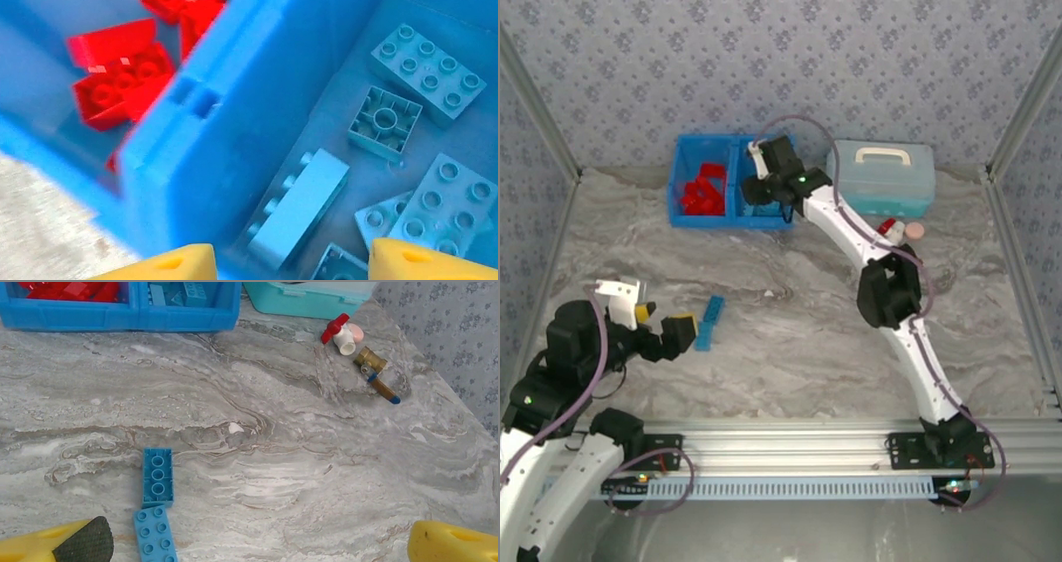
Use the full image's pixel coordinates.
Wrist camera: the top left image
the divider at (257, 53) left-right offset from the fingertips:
Left by 12 mm
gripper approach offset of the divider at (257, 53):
72 mm
